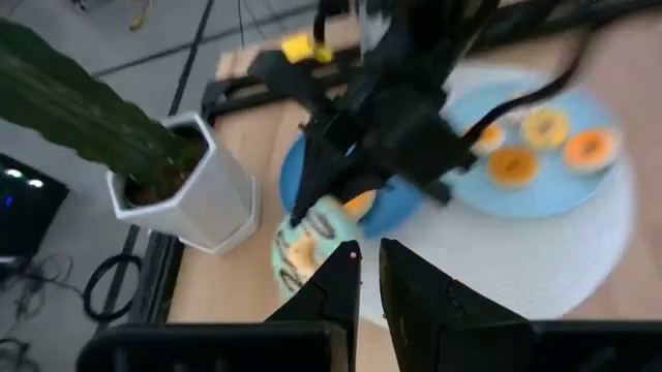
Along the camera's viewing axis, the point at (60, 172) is 85.0 inches out.
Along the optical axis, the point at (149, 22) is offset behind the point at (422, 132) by 100.9 inches.
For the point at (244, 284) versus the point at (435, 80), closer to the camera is the point at (435, 80).
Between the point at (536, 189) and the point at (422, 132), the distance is 8.4 inches.
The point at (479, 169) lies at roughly 15.0 inches from the camera.
